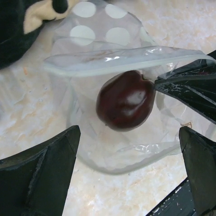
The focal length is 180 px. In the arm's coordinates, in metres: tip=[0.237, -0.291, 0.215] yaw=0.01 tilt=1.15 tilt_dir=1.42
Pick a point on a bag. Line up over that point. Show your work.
Bag: pixel (95, 36)
Spot straight below the gripper: (95, 143)
Error right in the image ≈ -0.029 m
Error up in the image ≈ 0.118 m
Image right, in the arm's axes = (cos(yaw), sin(yaw)) = (cos(0.01), sin(0.01)) = (1.000, 0.010)
Image up, in the arm's axes = (-sin(yaw), cos(yaw)) = (-0.010, 1.000)
Move = error right × image right + error up × image up = -0.029 × (1.000, 0.010) + 0.118 × (-0.010, 1.000) = (-0.030, 0.118) m
Target = tip + move = (0.237, -0.291) + (-0.030, 0.118) = (0.207, -0.173) m
Distance to move = √((-0.030)² + 0.118²) = 0.122 m
Lined up before the move (within 0.02 m)? 0.122 ≥ 0.02, so no
